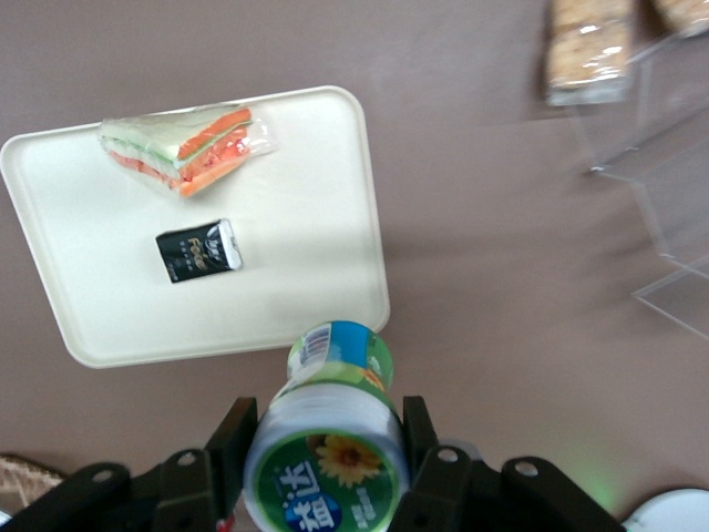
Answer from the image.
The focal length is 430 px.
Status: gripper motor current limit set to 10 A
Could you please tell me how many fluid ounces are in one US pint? There are 16 US fluid ounces in one US pint.
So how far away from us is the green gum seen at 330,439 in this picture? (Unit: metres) approx. 0.128 m
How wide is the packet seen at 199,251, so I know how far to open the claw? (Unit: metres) approx. 0.050 m
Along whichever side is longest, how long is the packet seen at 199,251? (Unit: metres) approx. 0.075 m
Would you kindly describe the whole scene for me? A black gripper holds a container with a green label and a flower picture above a brownish-grey surface. Beside it is a white rectangular tray carrying a wrapped sandwich-like item and a small dark packet. Wrapped tan snacks and clear panels are at the upper right.
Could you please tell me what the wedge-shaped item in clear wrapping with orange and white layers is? A wrapped sandwich, possibly a toy
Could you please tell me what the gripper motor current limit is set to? 10 A
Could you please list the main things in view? Wrapped sandwich, small dark packet, white tray, labelled container, wrapped snacks, clear panels, black gripper
